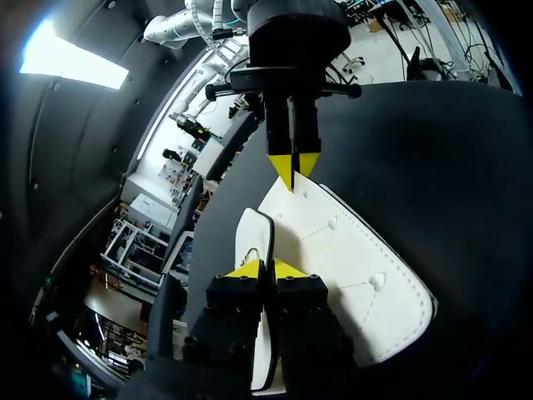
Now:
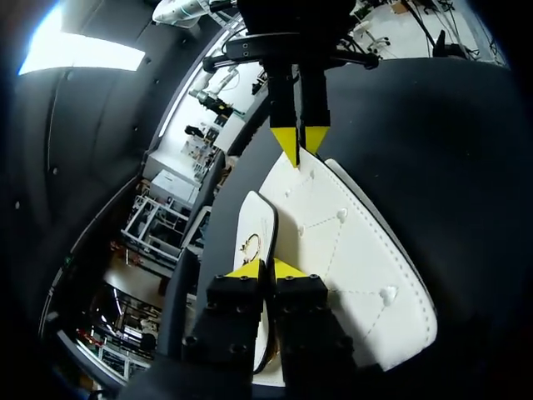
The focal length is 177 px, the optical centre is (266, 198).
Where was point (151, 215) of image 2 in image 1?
[129, 239]
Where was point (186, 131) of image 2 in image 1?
[164, 154]
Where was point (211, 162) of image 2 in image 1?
[188, 187]
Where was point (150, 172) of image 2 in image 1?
[128, 195]
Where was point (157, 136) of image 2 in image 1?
[136, 158]
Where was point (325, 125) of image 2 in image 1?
[316, 151]
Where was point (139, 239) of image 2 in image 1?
[119, 264]
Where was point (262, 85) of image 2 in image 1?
[239, 109]
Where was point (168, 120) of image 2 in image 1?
[147, 142]
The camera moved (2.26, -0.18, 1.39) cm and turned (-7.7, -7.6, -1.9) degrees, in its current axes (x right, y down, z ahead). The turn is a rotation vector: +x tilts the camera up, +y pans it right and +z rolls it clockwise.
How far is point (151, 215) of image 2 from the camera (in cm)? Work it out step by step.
In image 1: (129, 239)
Lens distortion: too large to triangulate
Depth ≈ 345.4 cm
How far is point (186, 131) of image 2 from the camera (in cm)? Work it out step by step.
In image 1: (164, 154)
Lens distortion: too large to triangulate
Depth ≈ 459.9 cm
